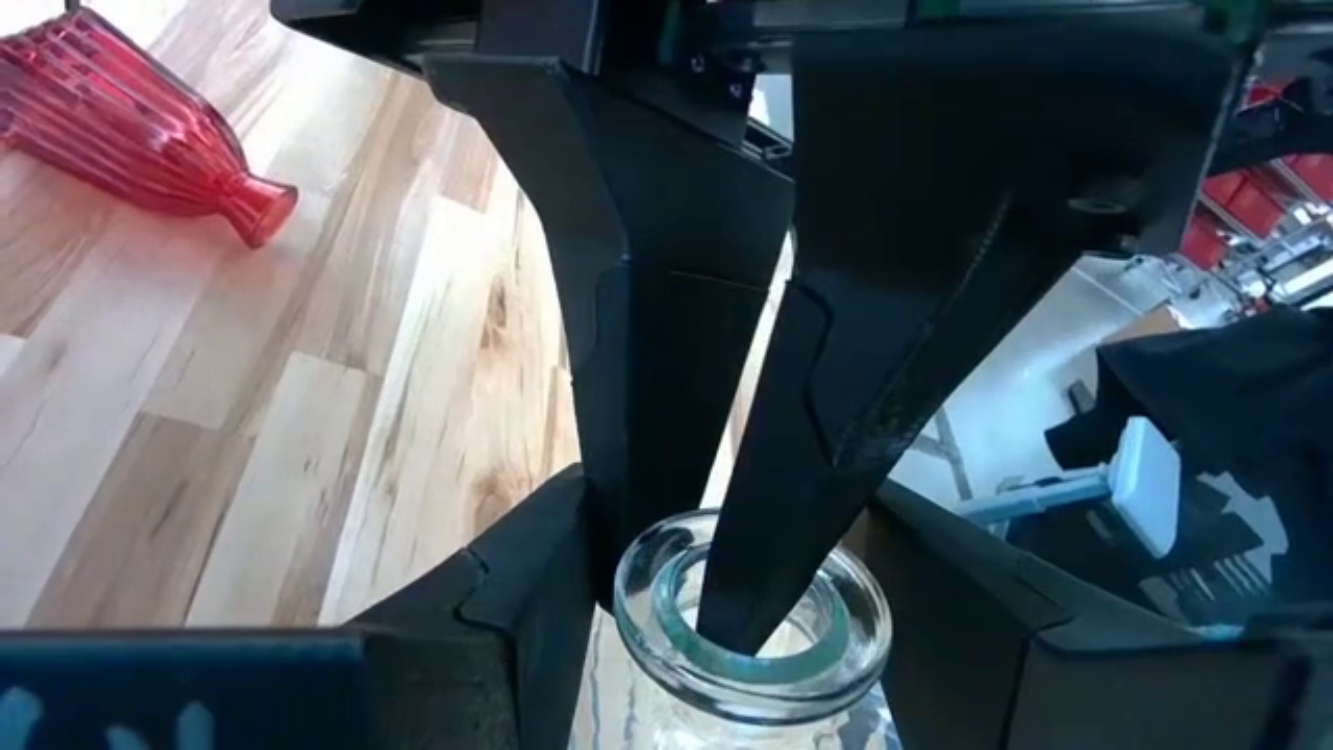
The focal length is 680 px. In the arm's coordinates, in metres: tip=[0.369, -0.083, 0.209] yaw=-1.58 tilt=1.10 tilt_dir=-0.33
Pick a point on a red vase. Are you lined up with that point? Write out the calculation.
Red vase: at (105, 115)
Where the gripper would land if lowered vertically: (394, 731)
Offset right in the picture ≈ -0.185 m
Offset up in the picture ≈ 0.212 m
Picture right, in the arm's axes = (cos(yaw), sin(yaw)) = (cos(-1.58), sin(-1.58)) = (-0.009, -1.000)
Picture up, in the arm's axes = (-sin(yaw), cos(yaw)) = (1.000, -0.009)
Move = offset right * picture right + offset up * picture up = -0.185 * (-0.009, -1.000) + 0.212 * (1.000, -0.009) = (0.214, 0.183) m
Target = tip + move = (0.369, -0.083) + (0.214, 0.183) = (0.583, 0.100) m
Length of the move = sqrt(0.214^2 + 0.183^2) = 0.282 m
Lined up (within 0.02 m)? 0.282 >= 0.02, so no
